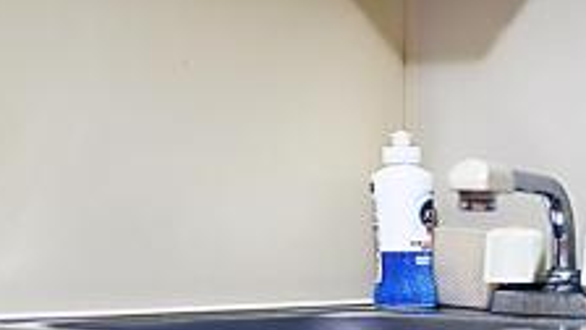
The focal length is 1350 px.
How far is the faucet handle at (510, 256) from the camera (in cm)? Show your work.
Edges: (483, 256), (545, 256)
Physical size ≈ 6.3 cm
Apparent size = 545 - 483 = 62 px
Distance = focal length · physical size / apparent size = 1350 · 6.3 / 62 = 137.2 cm
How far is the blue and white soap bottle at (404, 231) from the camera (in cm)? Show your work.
Edges: (401, 130), (405, 308)
Physical size ≈ 19.4 cm
Apparent size = √((405 - 401)² + (308 - 130)²) = 178 px
Distance = focal length · physical size / apparent size = 1350 · 19.4 / 178 = 147.1 cm
